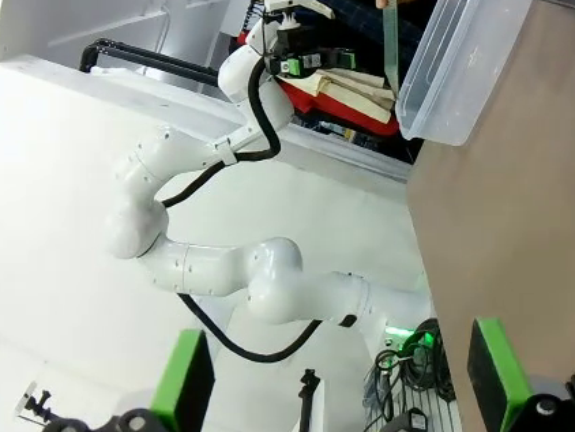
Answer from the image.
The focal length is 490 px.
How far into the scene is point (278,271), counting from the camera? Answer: Looks like 101.8 centimetres.
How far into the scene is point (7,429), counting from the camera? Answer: Looks like 236.1 centimetres.
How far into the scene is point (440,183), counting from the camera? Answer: Looks like 85.5 centimetres.
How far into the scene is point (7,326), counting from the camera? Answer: Looks like 275.9 centimetres.
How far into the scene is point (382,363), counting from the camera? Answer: Looks like 101.5 centimetres.
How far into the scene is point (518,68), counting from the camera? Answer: Looks like 65.1 centimetres.
